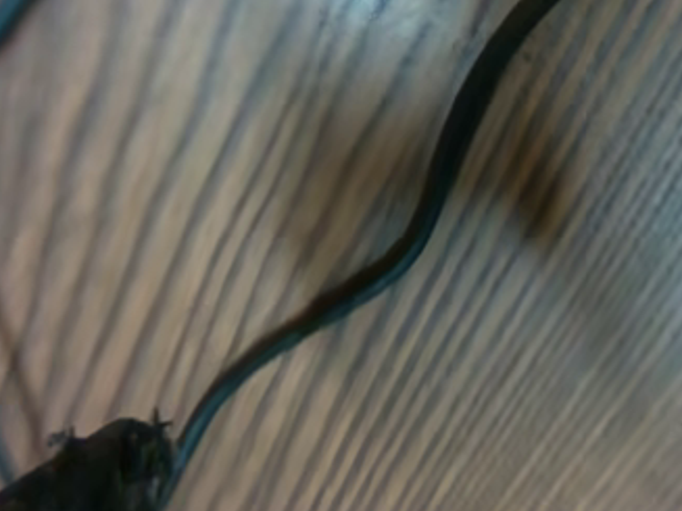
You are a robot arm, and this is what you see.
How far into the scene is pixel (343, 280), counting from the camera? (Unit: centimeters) About 14.6 centimeters.
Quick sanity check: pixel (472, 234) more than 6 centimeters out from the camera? Yes.
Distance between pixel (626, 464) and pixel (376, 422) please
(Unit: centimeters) About 5.8 centimeters.
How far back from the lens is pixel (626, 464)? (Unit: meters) About 0.150 meters.
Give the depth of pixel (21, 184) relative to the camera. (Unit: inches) About 6.1 inches.
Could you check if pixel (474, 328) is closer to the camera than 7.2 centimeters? No.
